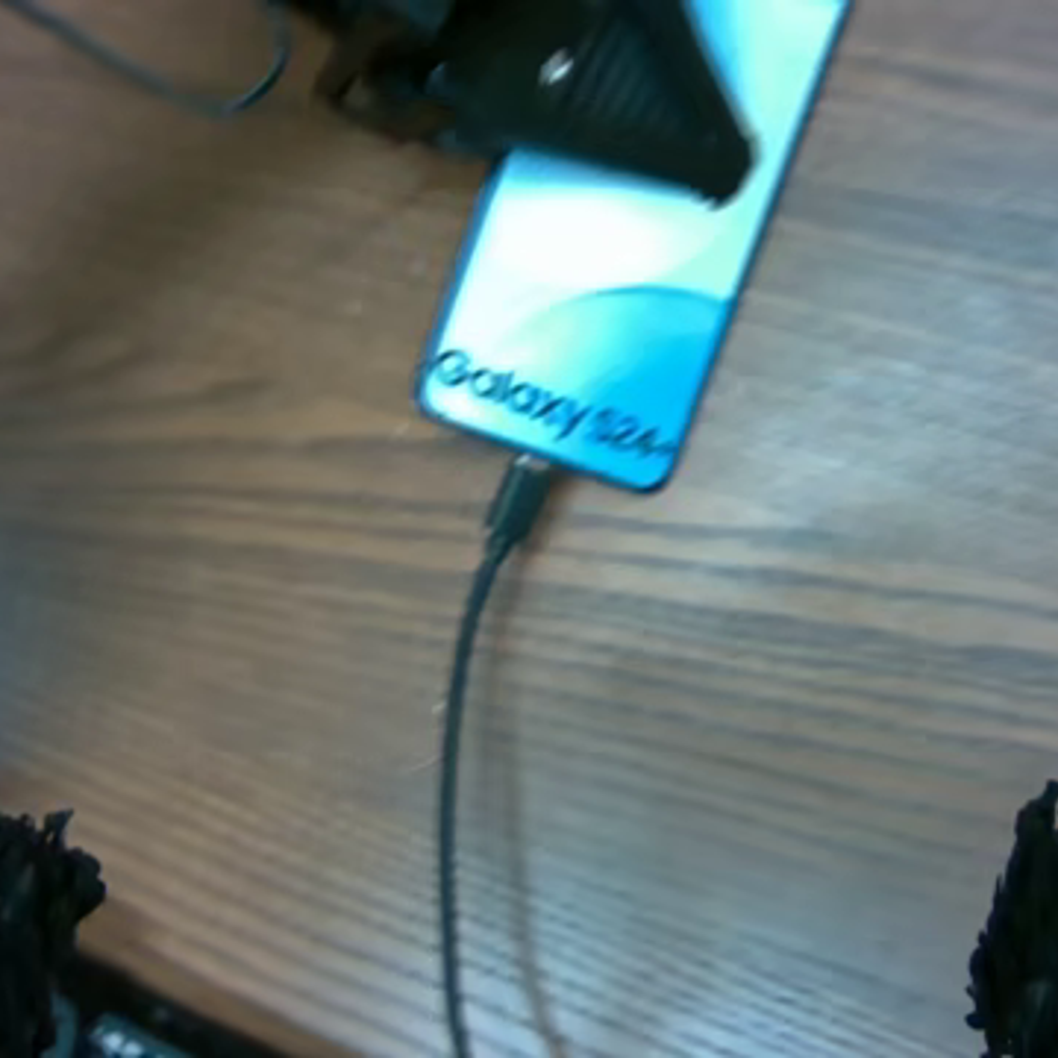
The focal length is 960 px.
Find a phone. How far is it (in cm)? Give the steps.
Pixel: (603, 263)
Edges: (506, 159), (754, 252)
Apparent span = √((754 − 506)² + (252 − 159)²) = 265 px
Real span ≈ 7.4 cm
Distance from the camera = focal length × real span / apparent span = 960 × 7.4 / 265 = 26.8 cm
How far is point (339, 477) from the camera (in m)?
0.299
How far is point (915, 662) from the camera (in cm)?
25.0
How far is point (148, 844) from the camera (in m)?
0.318
